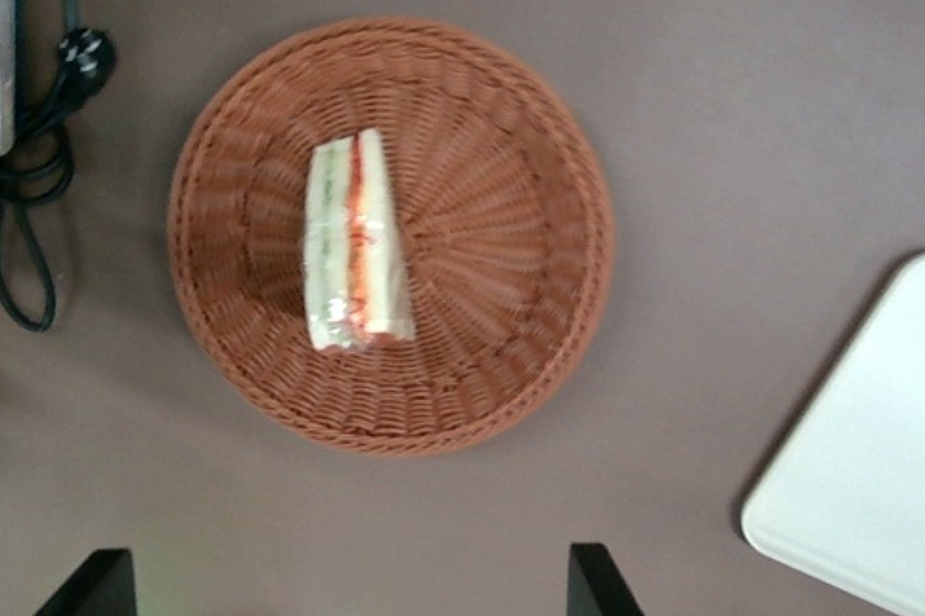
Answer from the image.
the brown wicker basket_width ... 29.0 centimeters
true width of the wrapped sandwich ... 5.7 centimeters
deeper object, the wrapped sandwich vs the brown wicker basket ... The brown wicker basket
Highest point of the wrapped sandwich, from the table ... 12.6 centimeters
